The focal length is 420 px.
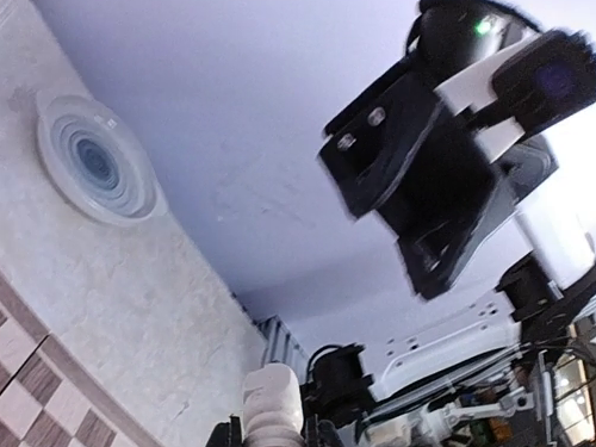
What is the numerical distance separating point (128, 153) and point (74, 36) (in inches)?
10.41

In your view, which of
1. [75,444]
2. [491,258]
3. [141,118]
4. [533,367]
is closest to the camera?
[75,444]

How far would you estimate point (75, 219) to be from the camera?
15.47 inches

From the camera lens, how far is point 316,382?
502 mm

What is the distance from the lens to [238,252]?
2.291ft

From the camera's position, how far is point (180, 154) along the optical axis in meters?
0.647

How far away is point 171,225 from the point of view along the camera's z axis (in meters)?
0.572

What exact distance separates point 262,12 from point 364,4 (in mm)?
149

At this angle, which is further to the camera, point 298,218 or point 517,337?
point 298,218

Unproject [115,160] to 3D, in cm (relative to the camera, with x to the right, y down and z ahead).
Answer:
(-23.3, -8.2, 50.1)

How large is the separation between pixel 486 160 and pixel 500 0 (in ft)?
1.653

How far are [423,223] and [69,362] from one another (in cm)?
26.0

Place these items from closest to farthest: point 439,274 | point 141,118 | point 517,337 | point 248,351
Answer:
1. point 439,274
2. point 517,337
3. point 248,351
4. point 141,118

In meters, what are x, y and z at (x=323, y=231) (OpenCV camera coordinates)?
(0.041, 0.013, 0.680)

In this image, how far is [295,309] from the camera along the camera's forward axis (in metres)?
0.733

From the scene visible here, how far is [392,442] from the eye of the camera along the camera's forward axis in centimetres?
79.8

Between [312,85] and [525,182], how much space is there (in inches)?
15.00

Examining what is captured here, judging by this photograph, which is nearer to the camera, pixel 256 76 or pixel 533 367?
pixel 256 76

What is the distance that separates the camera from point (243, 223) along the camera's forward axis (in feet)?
2.235

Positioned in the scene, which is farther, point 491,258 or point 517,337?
point 491,258

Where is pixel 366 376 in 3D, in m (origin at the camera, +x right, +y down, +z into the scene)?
(0.081, 0.176, 0.464)

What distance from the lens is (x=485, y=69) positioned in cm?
19.0

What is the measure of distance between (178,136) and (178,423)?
17.10 inches
